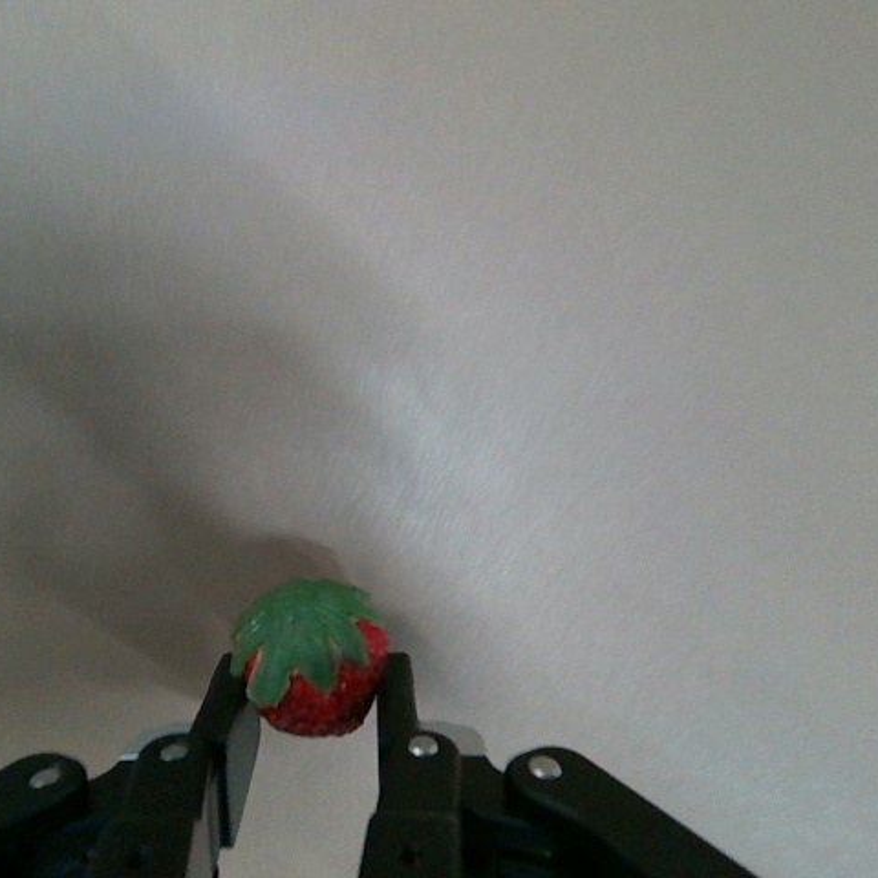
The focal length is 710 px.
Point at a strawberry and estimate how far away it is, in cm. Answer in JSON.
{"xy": [311, 641], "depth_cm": 14.2}
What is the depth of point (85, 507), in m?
0.15
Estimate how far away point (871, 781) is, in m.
0.19
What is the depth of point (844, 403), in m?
0.18
